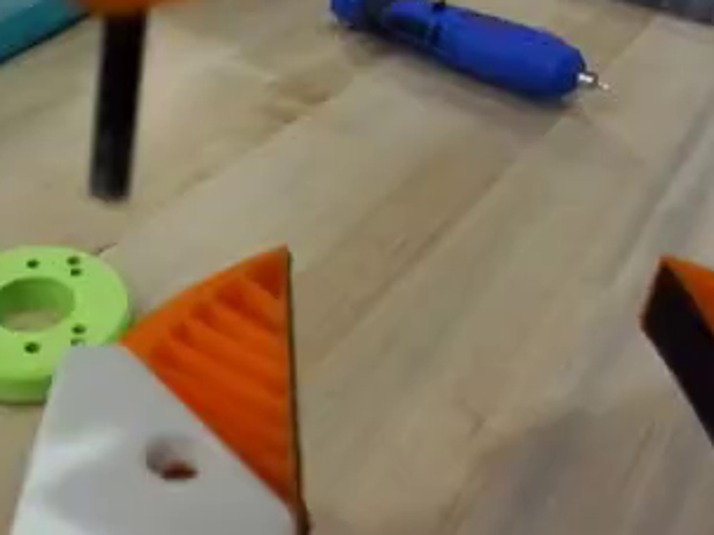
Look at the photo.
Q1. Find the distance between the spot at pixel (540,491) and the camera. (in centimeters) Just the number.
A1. 36.2

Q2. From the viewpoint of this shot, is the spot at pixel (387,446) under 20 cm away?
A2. no

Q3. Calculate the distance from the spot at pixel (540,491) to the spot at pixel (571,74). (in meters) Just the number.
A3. 0.345

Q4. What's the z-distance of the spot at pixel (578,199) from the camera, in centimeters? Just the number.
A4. 54.1

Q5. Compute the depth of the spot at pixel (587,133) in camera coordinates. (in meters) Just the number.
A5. 0.609

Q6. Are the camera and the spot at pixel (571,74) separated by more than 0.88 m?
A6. no

